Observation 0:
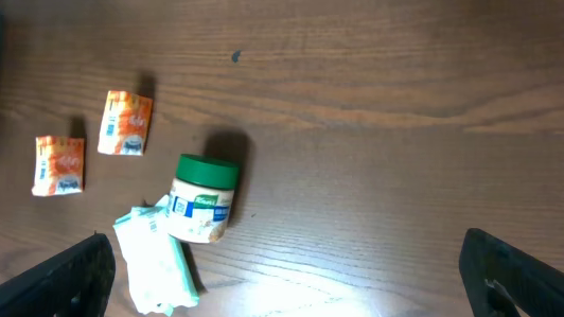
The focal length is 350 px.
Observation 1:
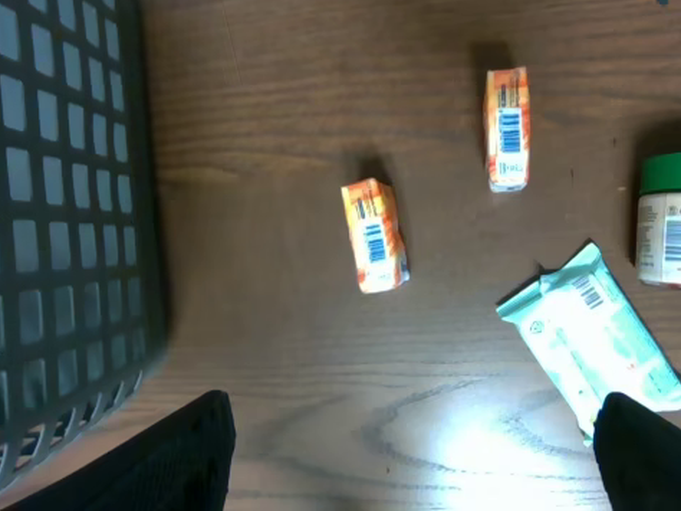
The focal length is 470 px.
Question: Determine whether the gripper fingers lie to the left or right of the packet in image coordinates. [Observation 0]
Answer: right

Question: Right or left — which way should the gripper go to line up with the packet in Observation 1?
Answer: right

